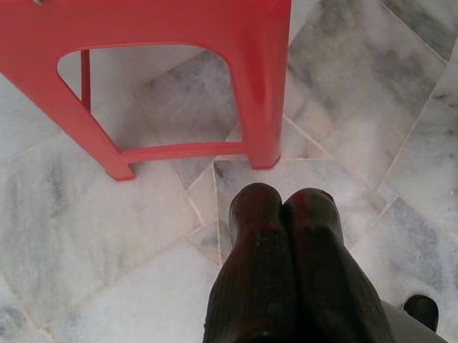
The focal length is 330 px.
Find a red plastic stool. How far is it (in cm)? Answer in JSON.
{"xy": [247, 32], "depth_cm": 25.8}
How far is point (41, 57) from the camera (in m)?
0.262
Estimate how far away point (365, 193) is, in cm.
66.9
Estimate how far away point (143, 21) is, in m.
0.233
